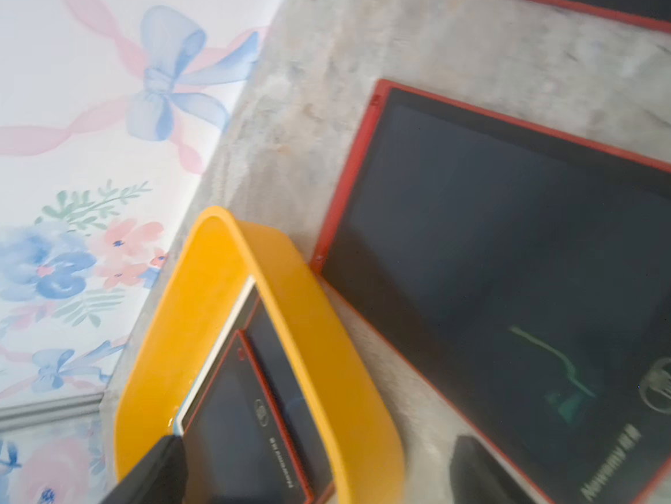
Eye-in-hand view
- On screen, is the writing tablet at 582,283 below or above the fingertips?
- The writing tablet at 582,283 appears above the fingertips in the 2D image.
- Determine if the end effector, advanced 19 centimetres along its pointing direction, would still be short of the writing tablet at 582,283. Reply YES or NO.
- NO
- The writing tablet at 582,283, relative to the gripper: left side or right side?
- Aligning the TCP with the writing tablet at 582,283 requires a shift to the right.
